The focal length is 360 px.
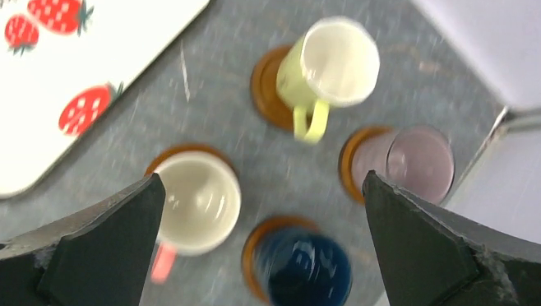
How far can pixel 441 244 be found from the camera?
8.6 centimetres

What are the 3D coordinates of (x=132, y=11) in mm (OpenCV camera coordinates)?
(-158, -163, 400)

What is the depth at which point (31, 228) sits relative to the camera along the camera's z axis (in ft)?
1.198

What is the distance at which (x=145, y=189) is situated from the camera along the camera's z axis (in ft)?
0.411

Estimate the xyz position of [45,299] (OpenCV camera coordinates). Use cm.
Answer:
(-4.5, 2.9, 7.1)

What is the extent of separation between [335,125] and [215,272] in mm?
233

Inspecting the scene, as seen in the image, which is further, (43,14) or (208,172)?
(43,14)

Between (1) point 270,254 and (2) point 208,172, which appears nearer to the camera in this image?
(2) point 208,172

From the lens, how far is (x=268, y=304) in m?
0.421

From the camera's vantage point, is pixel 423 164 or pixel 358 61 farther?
pixel 423 164

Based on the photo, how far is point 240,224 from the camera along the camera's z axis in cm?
42.4

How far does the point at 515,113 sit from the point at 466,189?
14.9 cm

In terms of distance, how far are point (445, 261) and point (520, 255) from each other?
0.019 meters

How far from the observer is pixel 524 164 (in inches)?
19.27

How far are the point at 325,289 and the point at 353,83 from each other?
0.219m

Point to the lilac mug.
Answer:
(414,164)

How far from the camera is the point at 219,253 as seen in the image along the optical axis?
41.5cm

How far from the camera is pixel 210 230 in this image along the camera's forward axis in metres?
0.324
